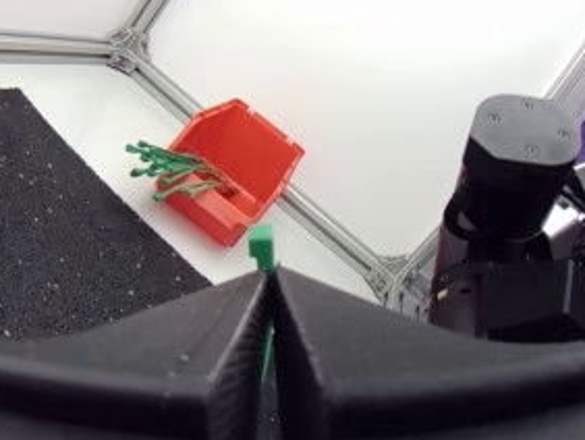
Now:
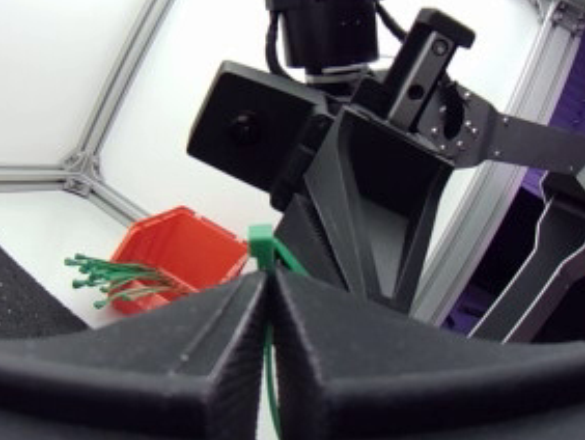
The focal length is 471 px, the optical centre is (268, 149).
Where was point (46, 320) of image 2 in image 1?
[98, 208]
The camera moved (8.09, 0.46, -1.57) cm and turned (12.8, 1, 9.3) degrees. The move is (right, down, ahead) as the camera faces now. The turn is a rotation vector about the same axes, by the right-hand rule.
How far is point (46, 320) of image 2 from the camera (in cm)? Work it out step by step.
Same point in image 1: (98, 208)
Lens distortion: too large to triangulate
Depth ≈ 47.3 cm
